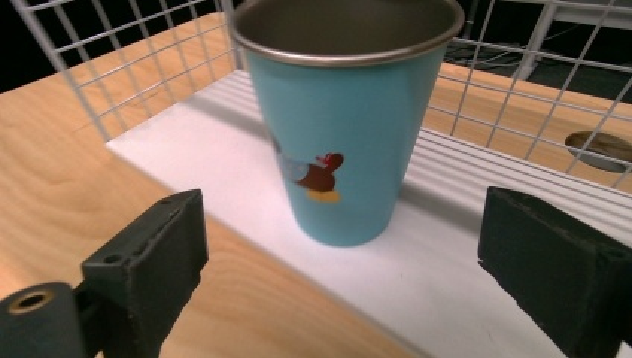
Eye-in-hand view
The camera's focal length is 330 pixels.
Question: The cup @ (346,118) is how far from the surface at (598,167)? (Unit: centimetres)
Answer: They're about 23.6 cm apart.

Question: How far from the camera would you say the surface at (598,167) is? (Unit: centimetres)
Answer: Depth: 24.1 cm.

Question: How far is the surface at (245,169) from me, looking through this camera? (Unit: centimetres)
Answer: I'd estimate 24.5 cm.

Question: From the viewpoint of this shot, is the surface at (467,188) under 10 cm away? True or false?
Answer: False.

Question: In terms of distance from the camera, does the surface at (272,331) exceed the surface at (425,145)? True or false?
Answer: False.

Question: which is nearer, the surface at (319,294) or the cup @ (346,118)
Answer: That's the cup @ (346,118).

